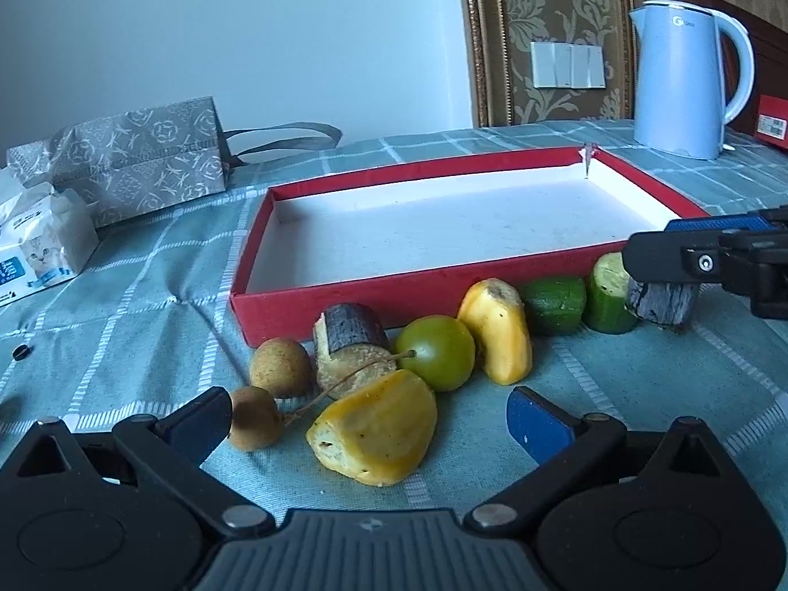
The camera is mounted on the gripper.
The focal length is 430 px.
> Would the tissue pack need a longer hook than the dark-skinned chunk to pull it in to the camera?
yes
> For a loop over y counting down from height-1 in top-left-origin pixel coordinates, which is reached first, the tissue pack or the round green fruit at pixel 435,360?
the round green fruit
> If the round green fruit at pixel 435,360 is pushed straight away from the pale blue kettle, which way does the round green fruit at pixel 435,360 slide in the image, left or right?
left
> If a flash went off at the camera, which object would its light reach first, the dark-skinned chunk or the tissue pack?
the dark-skinned chunk
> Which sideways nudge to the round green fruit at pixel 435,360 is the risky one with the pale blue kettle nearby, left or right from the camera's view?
right
